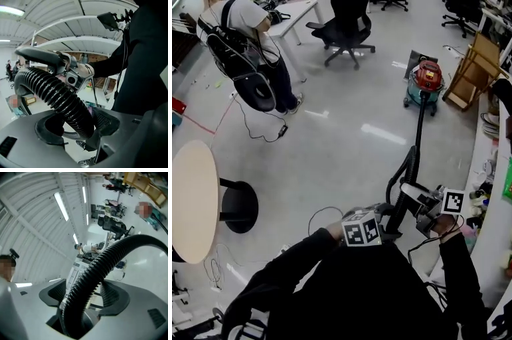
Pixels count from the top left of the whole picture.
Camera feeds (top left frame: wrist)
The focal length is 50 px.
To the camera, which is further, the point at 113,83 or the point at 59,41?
the point at 113,83

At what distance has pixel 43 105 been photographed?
41.49 inches

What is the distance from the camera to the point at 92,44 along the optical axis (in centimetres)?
68.9

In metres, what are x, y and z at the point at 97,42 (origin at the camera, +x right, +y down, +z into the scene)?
(0.210, -0.593, 0.591)

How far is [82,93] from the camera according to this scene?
970mm

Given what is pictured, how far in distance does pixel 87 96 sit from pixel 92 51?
105.2 centimetres

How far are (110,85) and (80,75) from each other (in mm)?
1415

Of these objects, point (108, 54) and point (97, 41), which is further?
point (108, 54)

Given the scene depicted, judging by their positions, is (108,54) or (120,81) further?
(108,54)

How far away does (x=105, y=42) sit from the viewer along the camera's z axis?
1.715 feet

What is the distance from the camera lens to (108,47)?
652 millimetres

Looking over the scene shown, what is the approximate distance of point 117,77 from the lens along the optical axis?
0.613 m

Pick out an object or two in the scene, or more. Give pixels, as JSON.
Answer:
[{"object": "hose", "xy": [61, 98]}]

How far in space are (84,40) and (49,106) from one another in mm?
1649

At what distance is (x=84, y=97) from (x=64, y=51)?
4.541 feet

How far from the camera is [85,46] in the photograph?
854mm

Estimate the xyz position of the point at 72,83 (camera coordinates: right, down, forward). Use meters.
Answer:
(-0.028, -0.001, 0.123)

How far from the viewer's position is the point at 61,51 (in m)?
1.239
